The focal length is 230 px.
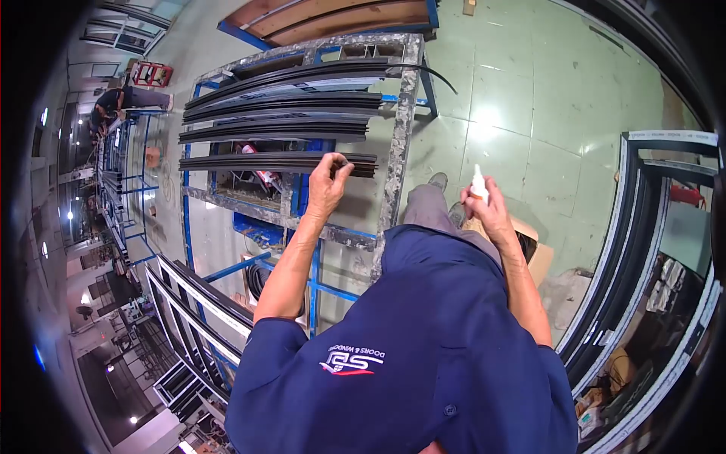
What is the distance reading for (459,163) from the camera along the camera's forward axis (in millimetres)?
1268

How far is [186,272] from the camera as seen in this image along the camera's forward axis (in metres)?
1.007

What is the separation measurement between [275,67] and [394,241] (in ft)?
2.728

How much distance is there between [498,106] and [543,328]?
4.278 feet

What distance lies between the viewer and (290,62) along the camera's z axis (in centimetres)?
67.8

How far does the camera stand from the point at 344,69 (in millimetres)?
478

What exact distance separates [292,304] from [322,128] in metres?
0.414

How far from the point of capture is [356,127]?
50.0 cm

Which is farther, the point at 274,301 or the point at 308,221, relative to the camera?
the point at 308,221

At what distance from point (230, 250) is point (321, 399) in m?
2.328

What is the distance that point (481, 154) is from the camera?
1.212 metres

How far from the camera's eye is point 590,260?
110.2 cm

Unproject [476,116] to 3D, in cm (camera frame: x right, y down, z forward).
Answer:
(61.2, -66.2, 118.5)

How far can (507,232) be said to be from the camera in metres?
0.359

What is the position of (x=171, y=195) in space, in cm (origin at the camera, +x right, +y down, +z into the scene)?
(-288.1, -44.6, 234.5)

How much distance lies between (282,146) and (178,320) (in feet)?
5.369

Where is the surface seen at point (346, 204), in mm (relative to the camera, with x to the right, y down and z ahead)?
(-191, -149, 1563)

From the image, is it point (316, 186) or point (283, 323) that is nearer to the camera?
point (283, 323)

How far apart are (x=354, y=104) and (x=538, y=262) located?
118.3 centimetres

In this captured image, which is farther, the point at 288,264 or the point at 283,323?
the point at 288,264

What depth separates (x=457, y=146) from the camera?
4.083ft
